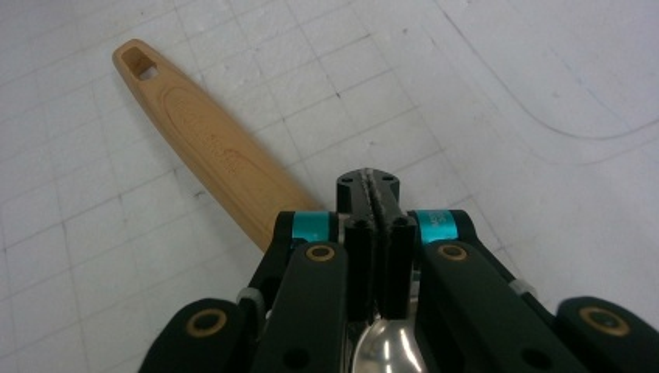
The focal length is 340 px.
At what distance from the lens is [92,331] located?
0.379ft

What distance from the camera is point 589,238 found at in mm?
105

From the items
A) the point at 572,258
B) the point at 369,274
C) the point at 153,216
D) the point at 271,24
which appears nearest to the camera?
the point at 369,274

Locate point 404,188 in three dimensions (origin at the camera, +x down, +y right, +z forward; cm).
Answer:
(0.1, 2.6, 11.7)

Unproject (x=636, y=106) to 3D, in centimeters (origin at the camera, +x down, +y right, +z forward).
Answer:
(-2.8, 10.7, 11.7)

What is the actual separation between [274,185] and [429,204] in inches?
2.08

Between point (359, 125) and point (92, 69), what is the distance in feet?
0.410

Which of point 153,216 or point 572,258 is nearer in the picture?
point 572,258

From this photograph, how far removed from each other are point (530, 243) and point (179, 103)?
128 millimetres

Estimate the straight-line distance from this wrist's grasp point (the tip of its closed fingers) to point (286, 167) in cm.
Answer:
3.2

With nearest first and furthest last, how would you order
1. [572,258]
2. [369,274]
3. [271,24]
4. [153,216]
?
[369,274], [572,258], [153,216], [271,24]

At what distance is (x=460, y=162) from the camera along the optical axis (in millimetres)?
118

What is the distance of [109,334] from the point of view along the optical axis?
4.51 inches

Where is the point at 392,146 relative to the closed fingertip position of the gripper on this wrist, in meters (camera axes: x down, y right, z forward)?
(-0.023, 0.014, 0.010)

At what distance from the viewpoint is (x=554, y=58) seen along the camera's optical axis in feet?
0.413

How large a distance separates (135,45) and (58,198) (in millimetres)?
69

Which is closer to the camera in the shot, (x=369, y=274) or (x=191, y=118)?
(x=369, y=274)

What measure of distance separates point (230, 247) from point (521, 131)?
0.111m

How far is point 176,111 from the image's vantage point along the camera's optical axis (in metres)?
0.119

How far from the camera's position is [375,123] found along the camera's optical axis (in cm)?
12.6

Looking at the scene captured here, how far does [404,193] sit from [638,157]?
0.078 meters

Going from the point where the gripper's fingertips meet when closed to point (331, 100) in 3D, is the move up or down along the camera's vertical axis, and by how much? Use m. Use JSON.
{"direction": "up", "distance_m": 0.042}

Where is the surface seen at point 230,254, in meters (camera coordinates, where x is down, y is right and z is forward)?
(0.024, -0.034, 0.118)

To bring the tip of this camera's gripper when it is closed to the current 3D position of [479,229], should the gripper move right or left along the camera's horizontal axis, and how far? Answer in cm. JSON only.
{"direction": "right", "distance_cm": 4.0}

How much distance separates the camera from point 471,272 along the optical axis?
0.061 m

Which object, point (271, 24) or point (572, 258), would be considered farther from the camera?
point (271, 24)

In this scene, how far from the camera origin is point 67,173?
136 mm
